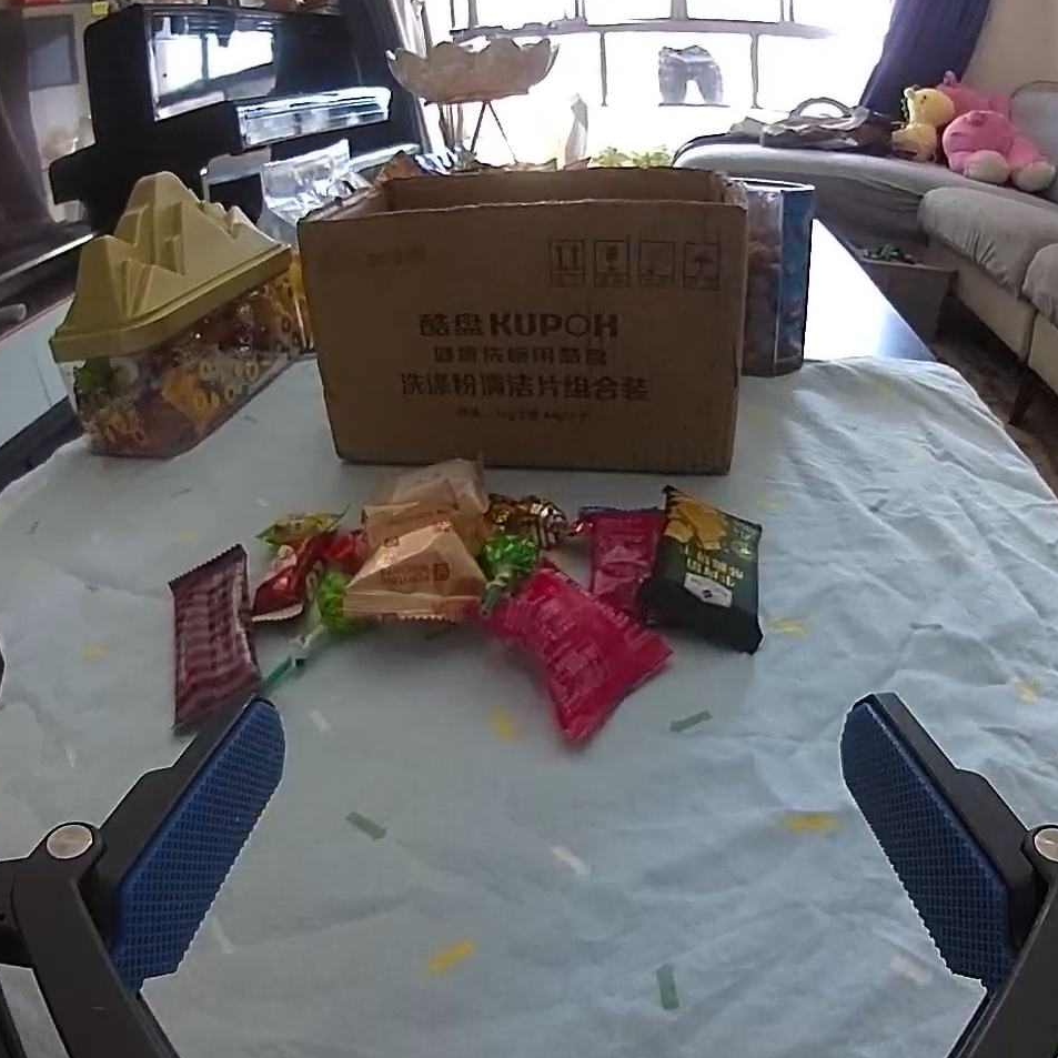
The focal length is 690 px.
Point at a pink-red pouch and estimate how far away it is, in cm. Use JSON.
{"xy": [582, 651], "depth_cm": 23.6}
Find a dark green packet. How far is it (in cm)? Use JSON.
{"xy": [704, 578], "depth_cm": 26.6}
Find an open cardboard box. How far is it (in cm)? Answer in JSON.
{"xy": [537, 351], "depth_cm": 34.1}
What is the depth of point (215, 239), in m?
0.450
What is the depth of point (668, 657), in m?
0.260
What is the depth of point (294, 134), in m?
1.720
